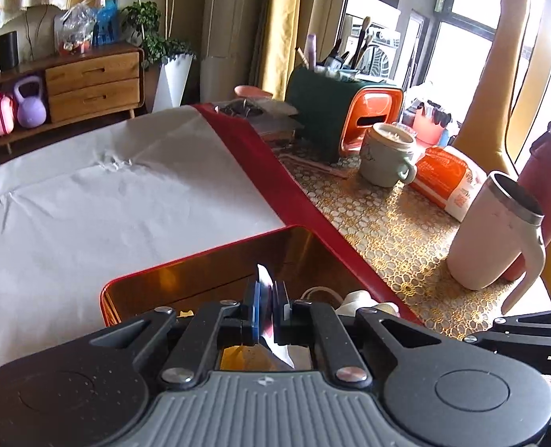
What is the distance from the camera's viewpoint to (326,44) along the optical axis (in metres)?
1.372

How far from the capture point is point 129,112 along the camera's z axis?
1.368 meters

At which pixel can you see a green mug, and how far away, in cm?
(387, 159), 41.1 cm

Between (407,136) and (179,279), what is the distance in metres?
0.406

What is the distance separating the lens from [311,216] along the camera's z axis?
34.1 centimetres

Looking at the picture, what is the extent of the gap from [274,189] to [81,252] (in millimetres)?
233

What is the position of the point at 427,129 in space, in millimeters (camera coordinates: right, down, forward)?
(1258, -765, 2131)

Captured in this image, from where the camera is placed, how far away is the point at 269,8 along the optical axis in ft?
3.867

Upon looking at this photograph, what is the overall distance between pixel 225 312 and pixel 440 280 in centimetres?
31.1

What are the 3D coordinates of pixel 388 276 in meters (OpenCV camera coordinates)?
(0.125, 0.059, 0.309)

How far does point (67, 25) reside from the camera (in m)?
0.919

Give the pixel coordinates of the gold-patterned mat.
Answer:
(379, 226)

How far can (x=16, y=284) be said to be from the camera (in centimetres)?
20.6

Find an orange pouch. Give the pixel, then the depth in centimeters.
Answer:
(446,179), 42.1 centimeters

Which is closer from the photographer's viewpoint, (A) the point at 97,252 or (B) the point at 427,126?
(A) the point at 97,252

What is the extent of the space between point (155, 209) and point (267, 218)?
5.17 inches

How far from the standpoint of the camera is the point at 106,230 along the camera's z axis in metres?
0.287

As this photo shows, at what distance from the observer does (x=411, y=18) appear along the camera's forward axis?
1761 millimetres

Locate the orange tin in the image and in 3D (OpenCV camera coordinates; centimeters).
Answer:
[141,282], at (-9.3, 4.2, 19.0)

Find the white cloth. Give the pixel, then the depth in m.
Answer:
(109, 199), 0.322 m

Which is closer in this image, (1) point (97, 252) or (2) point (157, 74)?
(1) point (97, 252)

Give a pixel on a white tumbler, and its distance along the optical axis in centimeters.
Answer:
(494, 230), 25.6 centimeters

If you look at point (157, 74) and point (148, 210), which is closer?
point (148, 210)
